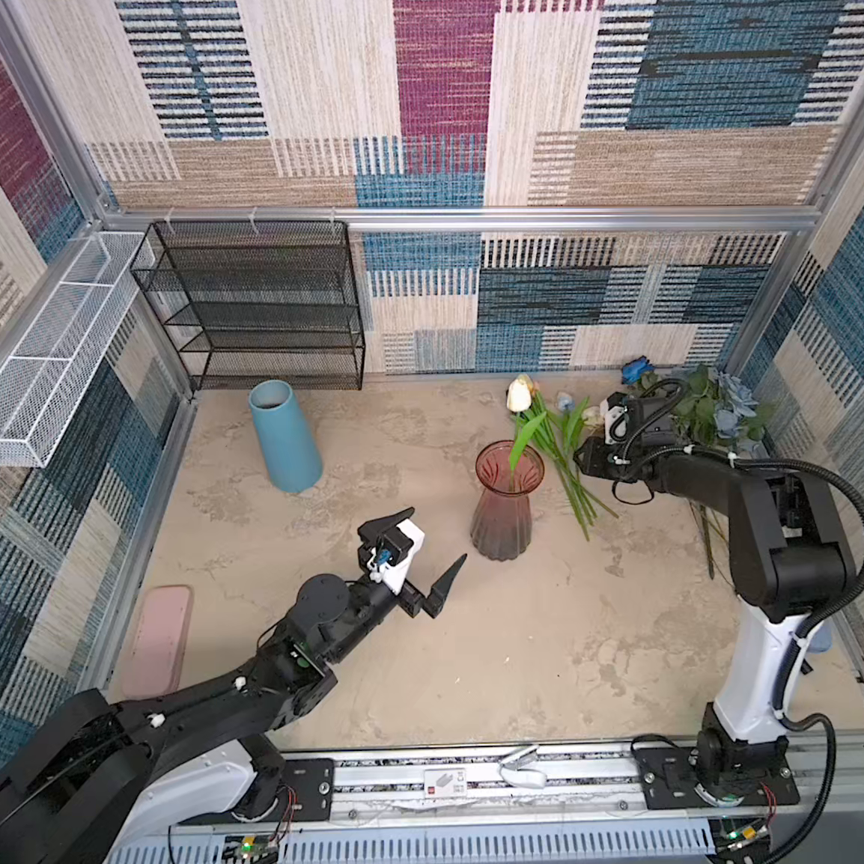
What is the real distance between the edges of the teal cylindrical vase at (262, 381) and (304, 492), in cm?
23.8
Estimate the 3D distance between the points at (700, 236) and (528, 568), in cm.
68.3
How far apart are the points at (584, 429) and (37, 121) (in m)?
1.03
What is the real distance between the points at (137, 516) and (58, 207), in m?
0.54
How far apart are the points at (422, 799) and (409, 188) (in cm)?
91.4
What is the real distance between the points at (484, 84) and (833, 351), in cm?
72.4
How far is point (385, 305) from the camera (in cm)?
114.6
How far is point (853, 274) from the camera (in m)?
0.92
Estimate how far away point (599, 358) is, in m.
1.28
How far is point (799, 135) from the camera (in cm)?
90.3
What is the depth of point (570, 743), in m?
0.82
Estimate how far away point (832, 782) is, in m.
0.73
